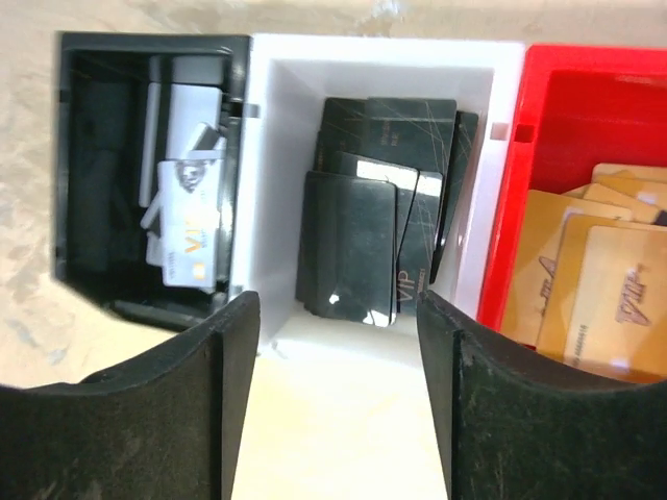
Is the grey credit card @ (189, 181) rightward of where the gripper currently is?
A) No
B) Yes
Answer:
A
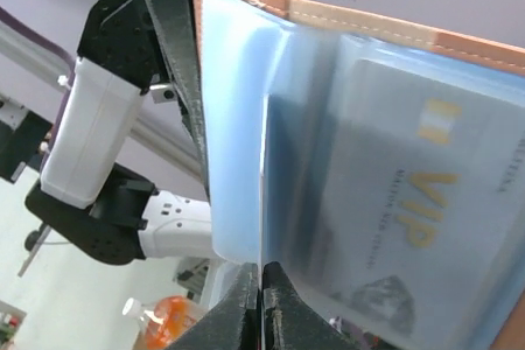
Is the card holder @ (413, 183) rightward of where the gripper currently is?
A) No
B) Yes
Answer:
B
